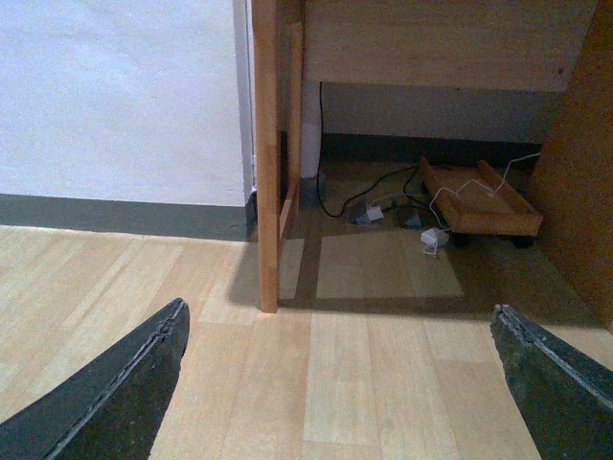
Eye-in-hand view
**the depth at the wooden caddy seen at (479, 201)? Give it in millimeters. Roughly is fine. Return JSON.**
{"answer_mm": 1209}

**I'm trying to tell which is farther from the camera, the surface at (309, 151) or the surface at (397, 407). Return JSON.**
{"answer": "surface at (309, 151)"}

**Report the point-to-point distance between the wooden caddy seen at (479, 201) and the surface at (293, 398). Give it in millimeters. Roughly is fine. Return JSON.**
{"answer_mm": 885}

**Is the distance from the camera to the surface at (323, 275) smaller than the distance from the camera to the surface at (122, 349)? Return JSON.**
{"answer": false}

